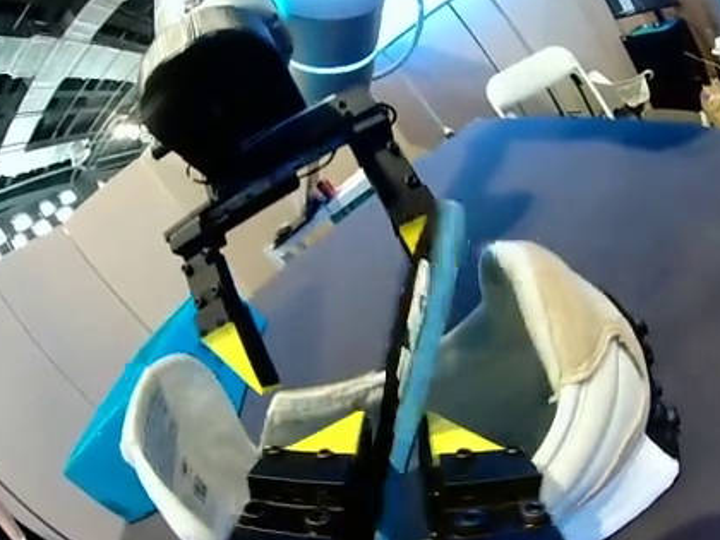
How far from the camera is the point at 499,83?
1.288 meters

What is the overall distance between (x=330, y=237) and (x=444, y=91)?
1476 mm

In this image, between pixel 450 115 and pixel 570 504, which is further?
pixel 450 115

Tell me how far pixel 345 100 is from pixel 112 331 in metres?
2.412

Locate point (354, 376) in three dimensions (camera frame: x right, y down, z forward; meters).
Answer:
(-0.007, 0.101, 0.337)

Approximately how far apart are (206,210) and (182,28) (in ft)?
0.314

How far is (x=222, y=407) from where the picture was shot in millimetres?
130

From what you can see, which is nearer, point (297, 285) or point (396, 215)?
point (396, 215)

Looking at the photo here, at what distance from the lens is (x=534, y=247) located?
0.097 m

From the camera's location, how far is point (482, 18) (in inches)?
63.54

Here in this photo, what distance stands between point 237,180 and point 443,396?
0.476ft

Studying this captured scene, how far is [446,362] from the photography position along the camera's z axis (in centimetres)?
14.0

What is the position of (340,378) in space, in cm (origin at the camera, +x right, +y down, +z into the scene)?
(-2.1, 10.7, 35.1)

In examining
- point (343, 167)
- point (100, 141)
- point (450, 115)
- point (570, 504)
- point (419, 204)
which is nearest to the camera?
point (570, 504)

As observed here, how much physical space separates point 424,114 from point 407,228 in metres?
2.037

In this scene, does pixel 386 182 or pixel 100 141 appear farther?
pixel 100 141

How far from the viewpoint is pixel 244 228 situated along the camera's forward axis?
99.83 inches

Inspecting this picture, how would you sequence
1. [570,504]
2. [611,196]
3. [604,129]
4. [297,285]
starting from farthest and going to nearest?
[297,285] > [604,129] > [611,196] > [570,504]

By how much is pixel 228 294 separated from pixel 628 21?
2760mm

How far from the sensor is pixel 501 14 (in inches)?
61.28

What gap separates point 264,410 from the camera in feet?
1.318

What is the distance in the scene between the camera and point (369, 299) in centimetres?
45.2

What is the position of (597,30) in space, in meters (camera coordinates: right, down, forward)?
(1.445, -1.546, 1.542)
